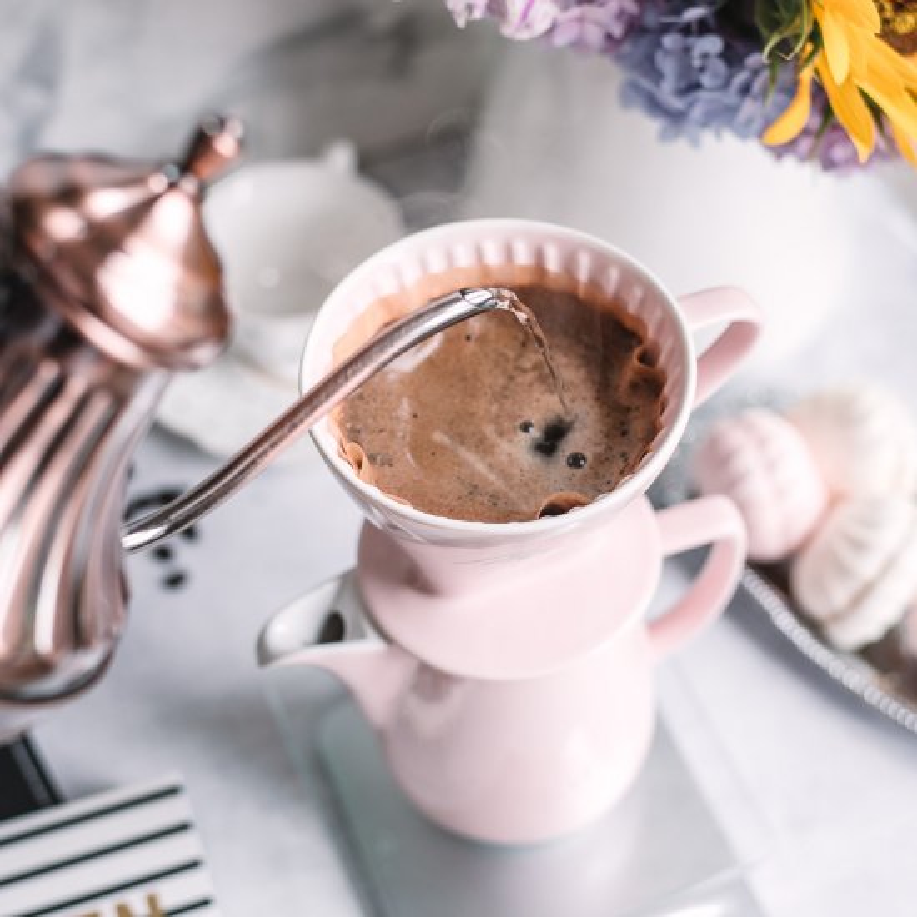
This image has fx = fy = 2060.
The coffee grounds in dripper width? Roughly 10.4 cm.
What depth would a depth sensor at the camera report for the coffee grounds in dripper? Roughly 66.4 cm.
